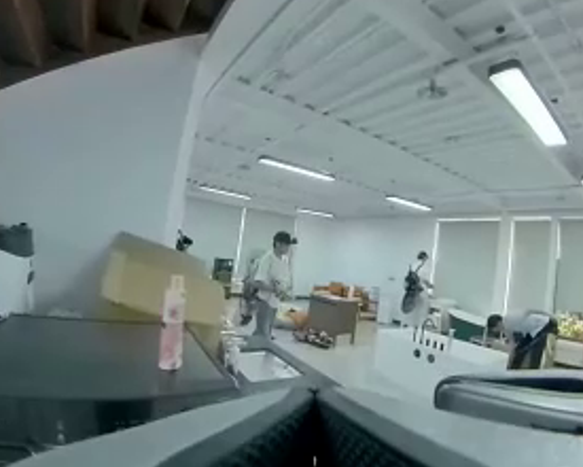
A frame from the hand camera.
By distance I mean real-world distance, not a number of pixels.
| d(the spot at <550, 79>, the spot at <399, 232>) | 4.01m |
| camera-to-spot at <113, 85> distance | 1.66m |
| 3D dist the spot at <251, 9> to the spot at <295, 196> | 4.10m |
